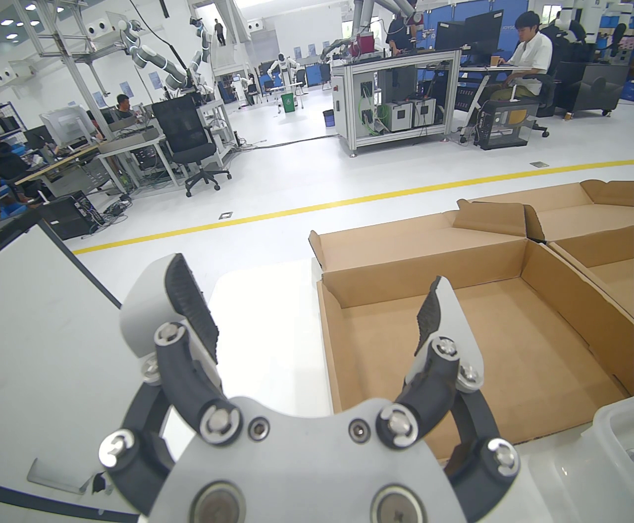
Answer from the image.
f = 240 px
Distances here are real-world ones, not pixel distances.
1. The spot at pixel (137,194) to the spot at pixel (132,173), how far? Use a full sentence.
The estimated distance from the spot at pixel (132,173) to the spot at pixel (137,194) is 0.4 metres.
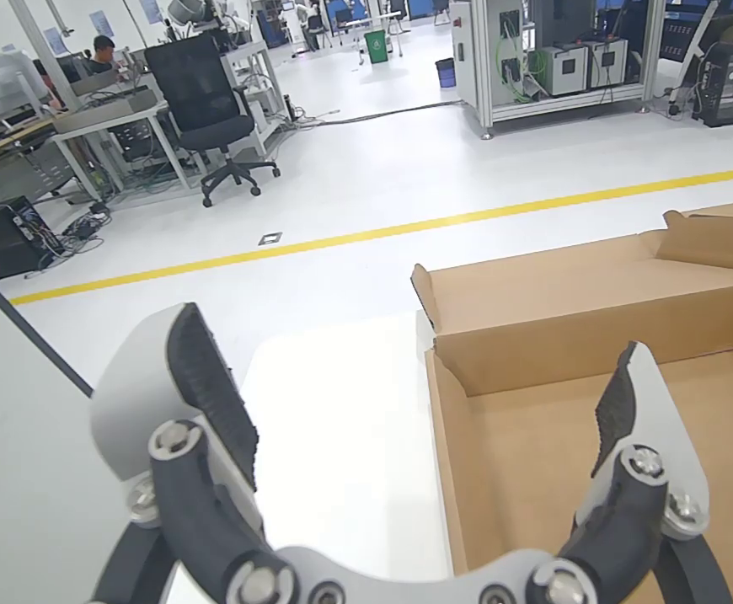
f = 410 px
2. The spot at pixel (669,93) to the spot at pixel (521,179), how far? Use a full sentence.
The estimated distance from the spot at pixel (521,179) to the spot at pixel (669,93) is 1.5 metres.
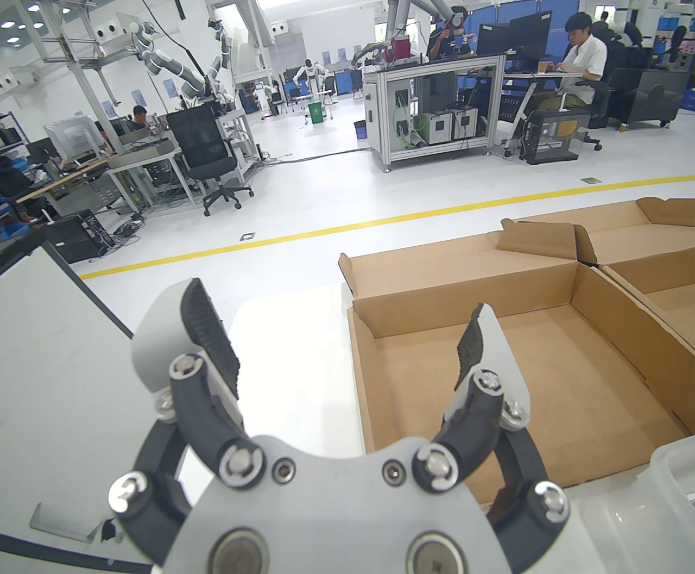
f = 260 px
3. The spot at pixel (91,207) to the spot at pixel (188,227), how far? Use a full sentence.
The estimated distance from the spot at pixel (188,227) to the spot at pixel (91,207) is 1.6 metres.
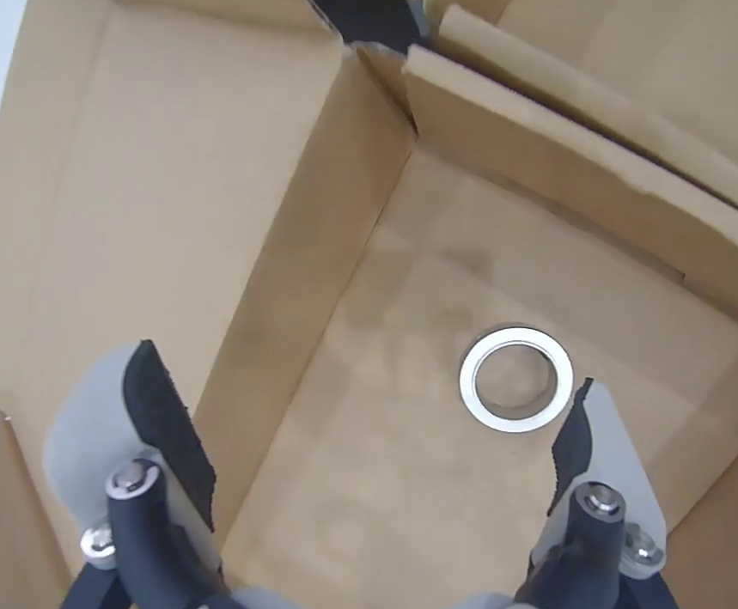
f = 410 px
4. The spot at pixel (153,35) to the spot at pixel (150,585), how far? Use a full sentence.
The estimated distance from the spot at pixel (150,585) to the spot at pixel (153,35) is 0.2 metres.
